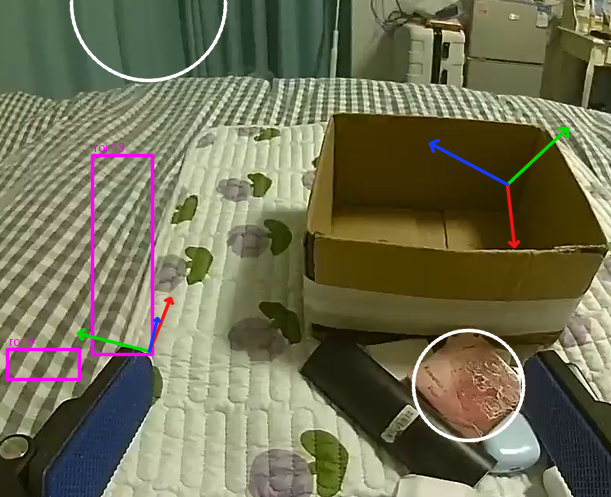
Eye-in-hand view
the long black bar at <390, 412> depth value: 27.8 centimeters
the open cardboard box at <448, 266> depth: 28.3 centimeters
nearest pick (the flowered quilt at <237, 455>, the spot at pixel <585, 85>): the flowered quilt at <237, 455>
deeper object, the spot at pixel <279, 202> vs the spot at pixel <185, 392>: the spot at pixel <279, 202>
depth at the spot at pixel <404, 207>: 47.9 centimeters
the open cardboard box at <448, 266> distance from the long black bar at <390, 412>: 10.4 centimeters
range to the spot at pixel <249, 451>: 27.5 centimeters
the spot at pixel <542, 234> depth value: 38.8 centimeters
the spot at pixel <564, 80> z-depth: 197.5 centimeters
